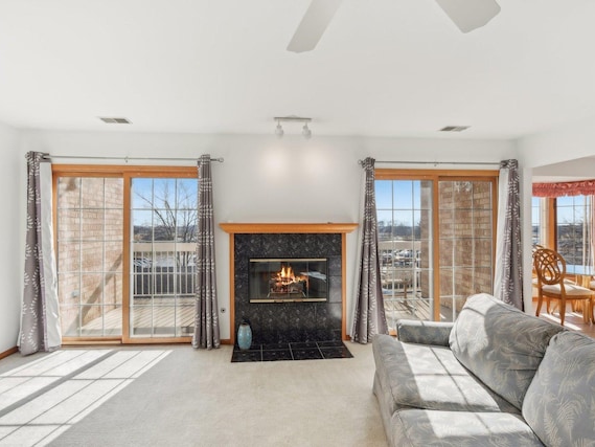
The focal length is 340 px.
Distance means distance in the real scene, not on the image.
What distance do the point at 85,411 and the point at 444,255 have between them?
4163mm

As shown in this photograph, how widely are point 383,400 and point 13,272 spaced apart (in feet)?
13.2

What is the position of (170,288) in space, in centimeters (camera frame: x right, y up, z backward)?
(-154, -79, -407)

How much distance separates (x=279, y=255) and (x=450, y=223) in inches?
89.4

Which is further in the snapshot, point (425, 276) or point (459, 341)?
point (425, 276)

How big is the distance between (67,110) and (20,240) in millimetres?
1707

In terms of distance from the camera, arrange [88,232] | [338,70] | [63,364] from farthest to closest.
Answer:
1. [88,232]
2. [63,364]
3. [338,70]

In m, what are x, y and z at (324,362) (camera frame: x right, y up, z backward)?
(0.27, -1.42, -3.50)

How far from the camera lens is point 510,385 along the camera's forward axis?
2003 mm

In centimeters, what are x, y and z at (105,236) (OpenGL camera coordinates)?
(-232, -15, -400)

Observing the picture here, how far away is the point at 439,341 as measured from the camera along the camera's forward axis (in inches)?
112

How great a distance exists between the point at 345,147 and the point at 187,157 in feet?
6.29

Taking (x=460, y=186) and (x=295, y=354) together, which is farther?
(x=460, y=186)

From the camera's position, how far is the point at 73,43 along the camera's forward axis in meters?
2.00

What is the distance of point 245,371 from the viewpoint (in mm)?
3284

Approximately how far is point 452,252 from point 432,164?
1173 millimetres

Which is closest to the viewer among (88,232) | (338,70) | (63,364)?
(338,70)

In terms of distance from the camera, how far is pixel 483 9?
4.33ft

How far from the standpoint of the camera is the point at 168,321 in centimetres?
408

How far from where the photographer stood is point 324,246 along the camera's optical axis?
4.15 m

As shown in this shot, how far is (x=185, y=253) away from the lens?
4086mm

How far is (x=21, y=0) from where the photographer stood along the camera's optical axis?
1613 millimetres
